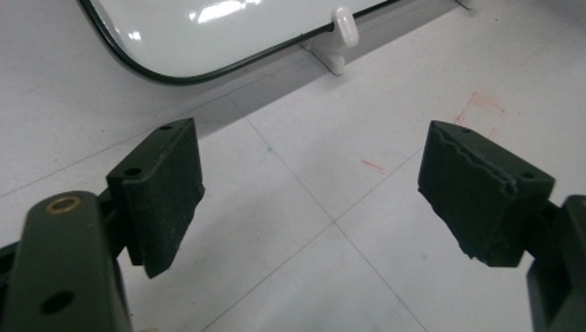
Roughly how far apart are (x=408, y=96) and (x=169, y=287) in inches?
6.99

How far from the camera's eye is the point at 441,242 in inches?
6.00

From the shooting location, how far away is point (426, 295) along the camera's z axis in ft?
0.452

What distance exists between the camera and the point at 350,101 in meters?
0.187

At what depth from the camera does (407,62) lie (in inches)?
8.51

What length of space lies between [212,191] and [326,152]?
0.211ft

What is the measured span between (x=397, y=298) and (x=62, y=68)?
0.206 meters

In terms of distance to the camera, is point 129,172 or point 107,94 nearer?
point 129,172

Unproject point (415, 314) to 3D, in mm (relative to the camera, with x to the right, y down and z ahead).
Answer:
(54, 66, 133)

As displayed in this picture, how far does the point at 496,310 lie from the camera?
141 millimetres

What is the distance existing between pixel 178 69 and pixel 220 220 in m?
0.069

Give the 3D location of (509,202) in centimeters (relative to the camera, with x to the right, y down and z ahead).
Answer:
(5.1, 0.9, 7.0)

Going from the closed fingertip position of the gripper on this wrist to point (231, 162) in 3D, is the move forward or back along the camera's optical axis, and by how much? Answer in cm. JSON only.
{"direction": "forward", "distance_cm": 4.4}

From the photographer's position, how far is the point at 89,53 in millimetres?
168

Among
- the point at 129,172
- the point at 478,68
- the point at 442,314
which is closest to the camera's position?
the point at 129,172

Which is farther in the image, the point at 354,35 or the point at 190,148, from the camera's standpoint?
the point at 354,35

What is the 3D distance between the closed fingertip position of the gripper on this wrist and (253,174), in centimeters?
5.0

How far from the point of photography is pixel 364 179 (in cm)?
16.2

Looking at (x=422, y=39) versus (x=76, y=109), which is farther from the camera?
(x=422, y=39)

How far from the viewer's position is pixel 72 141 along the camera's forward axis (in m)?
0.141

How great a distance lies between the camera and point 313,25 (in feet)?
0.535

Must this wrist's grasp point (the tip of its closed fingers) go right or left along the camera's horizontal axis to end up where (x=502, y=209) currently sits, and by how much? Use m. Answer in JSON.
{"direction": "right", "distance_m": 0.045}

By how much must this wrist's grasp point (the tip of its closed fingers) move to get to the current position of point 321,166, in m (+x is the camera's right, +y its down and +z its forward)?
(0.010, 0.005, 0.053)

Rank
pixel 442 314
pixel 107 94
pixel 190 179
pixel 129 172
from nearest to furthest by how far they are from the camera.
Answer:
pixel 129 172
pixel 190 179
pixel 442 314
pixel 107 94

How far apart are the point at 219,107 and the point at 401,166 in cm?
10.8

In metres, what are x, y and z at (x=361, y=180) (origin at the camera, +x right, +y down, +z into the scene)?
(0.037, 0.008, 0.161)

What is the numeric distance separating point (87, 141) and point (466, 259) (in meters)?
0.195
